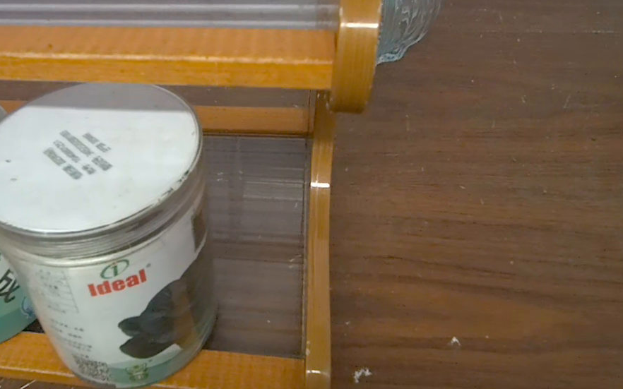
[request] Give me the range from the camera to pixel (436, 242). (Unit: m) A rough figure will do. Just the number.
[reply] 0.30
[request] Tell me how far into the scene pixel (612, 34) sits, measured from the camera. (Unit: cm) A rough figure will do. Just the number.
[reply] 47
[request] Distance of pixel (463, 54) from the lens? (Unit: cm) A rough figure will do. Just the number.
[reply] 43
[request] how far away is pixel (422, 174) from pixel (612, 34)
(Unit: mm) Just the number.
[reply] 246
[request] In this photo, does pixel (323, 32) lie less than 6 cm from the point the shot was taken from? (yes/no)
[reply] no
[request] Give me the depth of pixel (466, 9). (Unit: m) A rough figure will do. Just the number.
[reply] 0.48
